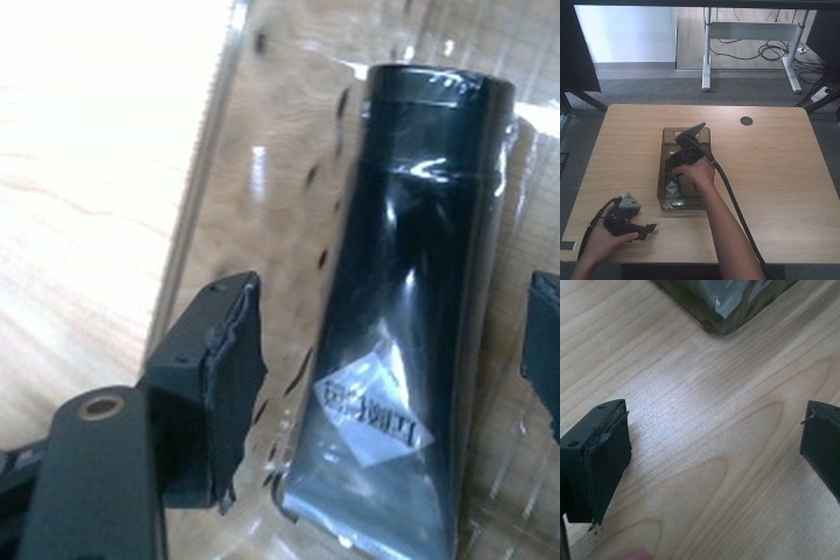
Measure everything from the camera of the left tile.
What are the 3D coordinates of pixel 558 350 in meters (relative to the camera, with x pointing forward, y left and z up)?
(0.082, -0.048, -0.012)

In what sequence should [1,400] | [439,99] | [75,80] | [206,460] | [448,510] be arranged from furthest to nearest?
[1,400], [75,80], [448,510], [439,99], [206,460]

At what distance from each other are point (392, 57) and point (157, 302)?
0.131 m

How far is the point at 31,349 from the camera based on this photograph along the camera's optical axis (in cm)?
26.6

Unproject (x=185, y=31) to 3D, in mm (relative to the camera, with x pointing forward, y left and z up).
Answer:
(200, 35, 95)

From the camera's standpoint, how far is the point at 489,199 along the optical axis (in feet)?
0.397

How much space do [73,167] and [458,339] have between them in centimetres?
19.0

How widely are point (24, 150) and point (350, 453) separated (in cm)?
21.2

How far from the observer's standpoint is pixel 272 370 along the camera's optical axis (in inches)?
7.34

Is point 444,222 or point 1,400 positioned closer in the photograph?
point 444,222

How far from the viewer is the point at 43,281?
0.257 metres

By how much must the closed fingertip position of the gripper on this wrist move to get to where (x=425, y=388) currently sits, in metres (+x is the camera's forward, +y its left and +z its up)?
(0.021, -0.015, -0.023)

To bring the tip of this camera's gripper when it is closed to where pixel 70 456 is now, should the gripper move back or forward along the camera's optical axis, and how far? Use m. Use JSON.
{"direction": "back", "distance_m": 0.048}

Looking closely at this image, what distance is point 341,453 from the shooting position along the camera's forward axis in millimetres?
152

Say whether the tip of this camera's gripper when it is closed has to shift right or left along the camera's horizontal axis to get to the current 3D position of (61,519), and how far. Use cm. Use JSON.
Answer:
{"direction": "left", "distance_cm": 4.5}

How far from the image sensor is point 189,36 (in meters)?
0.199

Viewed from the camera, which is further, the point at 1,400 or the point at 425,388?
the point at 1,400

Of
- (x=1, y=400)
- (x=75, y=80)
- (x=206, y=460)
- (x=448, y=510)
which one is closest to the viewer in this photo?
(x=206, y=460)

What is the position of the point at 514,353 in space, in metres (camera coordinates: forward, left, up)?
(0.139, -0.068, -0.021)

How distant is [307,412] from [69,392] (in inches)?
5.59

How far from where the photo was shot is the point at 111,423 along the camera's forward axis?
0.067 m

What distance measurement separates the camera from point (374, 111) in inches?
4.95

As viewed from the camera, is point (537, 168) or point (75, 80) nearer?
point (537, 168)

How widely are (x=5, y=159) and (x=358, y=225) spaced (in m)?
0.209

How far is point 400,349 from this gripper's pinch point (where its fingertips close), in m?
0.026

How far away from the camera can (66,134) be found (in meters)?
0.242

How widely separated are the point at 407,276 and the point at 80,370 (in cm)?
17.6
